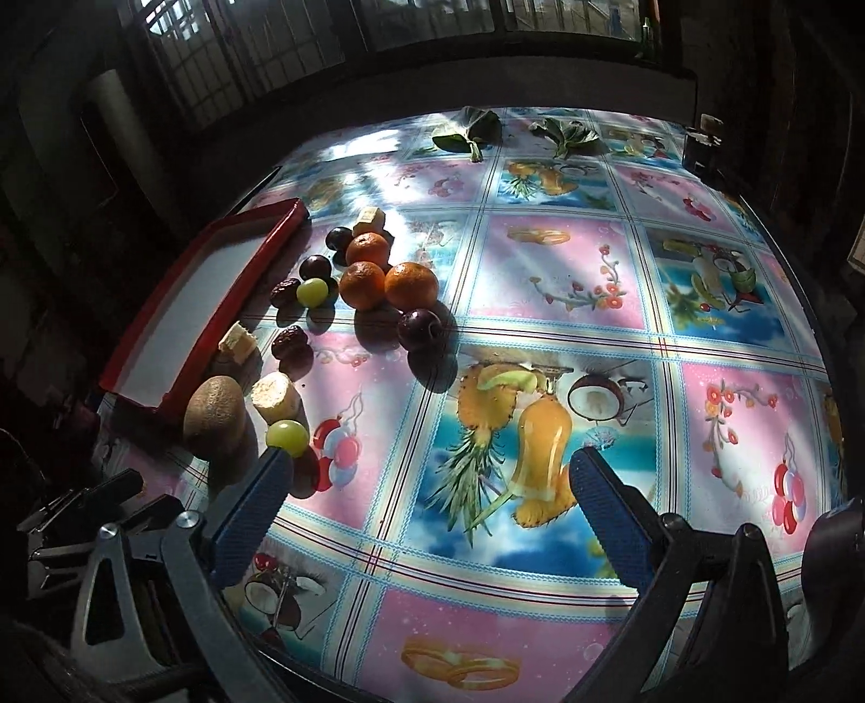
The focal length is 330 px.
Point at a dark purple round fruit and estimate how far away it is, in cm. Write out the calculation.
Location: (419, 328)
Edges: (398, 337), (440, 320)
Span in the image = √((440 − 398)² + (337 − 320)²) = 45 px
Real span ≈ 2.8 cm
Depth = focal length × real span / span in the image = 330 × 2.8 / 45 = 20.5 cm
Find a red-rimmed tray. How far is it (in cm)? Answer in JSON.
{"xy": [157, 364], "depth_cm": 27.8}
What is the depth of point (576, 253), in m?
0.237
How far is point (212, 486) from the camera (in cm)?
18.2
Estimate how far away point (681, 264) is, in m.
0.207
